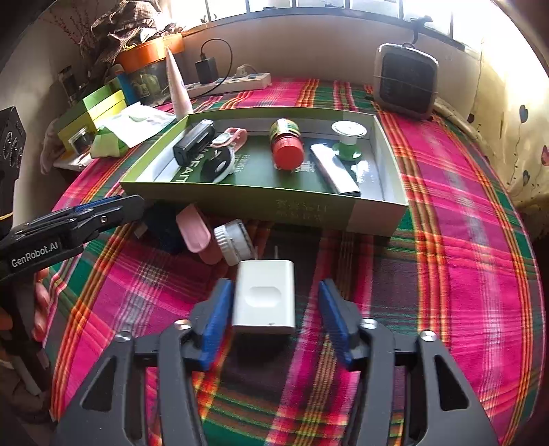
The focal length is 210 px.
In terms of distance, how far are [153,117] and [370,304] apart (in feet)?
1.433

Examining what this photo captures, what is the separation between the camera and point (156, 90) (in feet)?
1.579

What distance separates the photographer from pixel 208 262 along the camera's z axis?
0.140 metres

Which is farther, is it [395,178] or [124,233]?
[124,233]

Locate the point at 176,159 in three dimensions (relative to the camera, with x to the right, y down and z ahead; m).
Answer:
(-0.108, -0.080, 0.211)

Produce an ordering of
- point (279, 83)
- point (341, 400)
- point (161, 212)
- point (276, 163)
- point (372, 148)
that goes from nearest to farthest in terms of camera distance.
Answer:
1. point (341, 400)
2. point (161, 212)
3. point (276, 163)
4. point (372, 148)
5. point (279, 83)

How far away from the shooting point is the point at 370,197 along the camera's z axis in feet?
0.544

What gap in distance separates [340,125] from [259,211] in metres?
0.123

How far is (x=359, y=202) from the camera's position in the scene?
122 millimetres

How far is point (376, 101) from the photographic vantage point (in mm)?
304

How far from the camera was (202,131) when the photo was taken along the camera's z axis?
0.722 ft

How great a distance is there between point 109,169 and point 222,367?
0.335m

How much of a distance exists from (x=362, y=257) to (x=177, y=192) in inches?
5.73

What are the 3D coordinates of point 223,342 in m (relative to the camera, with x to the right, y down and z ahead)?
(-0.029, 0.066, 0.110)

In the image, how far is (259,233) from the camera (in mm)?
156

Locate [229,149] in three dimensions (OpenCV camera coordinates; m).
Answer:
(-0.040, -0.074, 0.180)

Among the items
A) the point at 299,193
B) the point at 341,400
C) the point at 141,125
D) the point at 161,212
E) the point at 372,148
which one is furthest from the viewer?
the point at 141,125

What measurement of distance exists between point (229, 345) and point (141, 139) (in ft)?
1.073

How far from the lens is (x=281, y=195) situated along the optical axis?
132mm

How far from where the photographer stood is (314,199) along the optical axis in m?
0.129

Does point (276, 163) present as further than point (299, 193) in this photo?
Yes

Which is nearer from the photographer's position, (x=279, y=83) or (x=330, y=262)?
(x=330, y=262)

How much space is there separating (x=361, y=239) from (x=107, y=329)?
208mm
